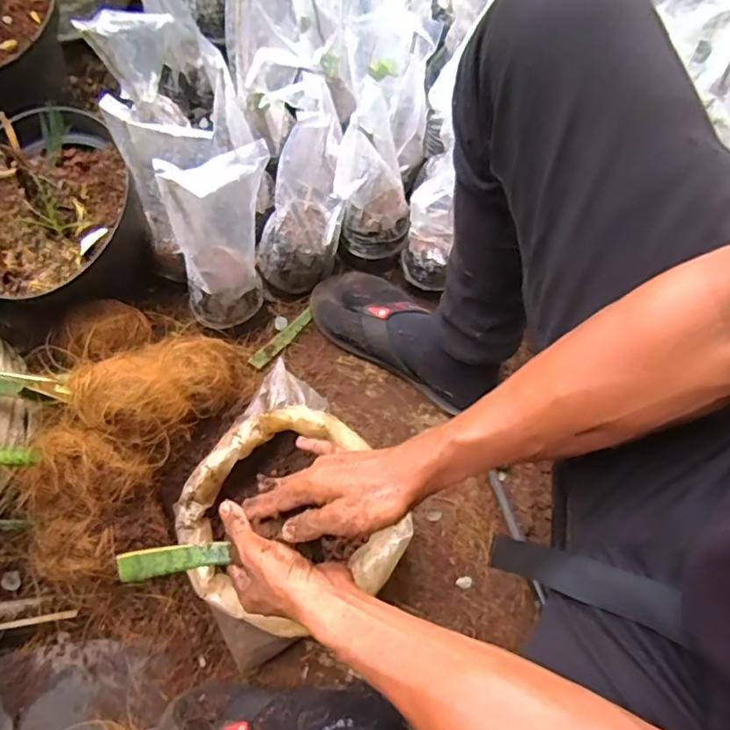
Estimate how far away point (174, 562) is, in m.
0.491
